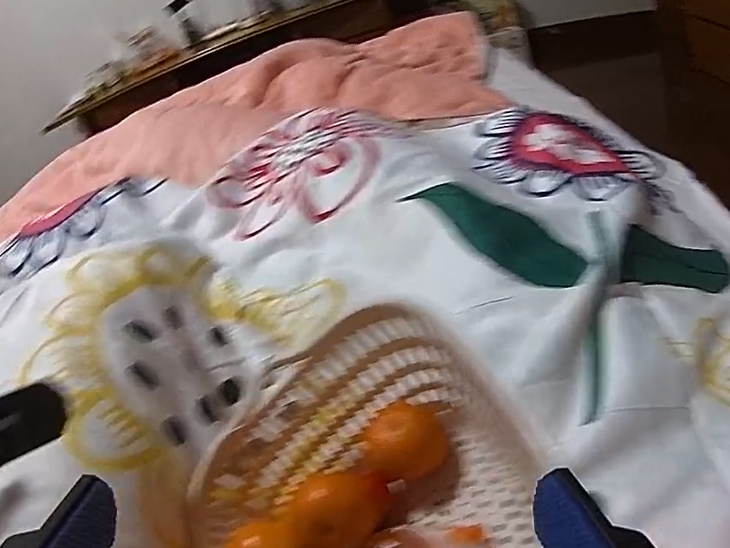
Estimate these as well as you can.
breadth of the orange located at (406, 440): 0.041 meters
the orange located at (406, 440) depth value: 0.241 meters
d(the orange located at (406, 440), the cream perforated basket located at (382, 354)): 0.043 meters
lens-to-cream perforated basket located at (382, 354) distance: 0.254 meters
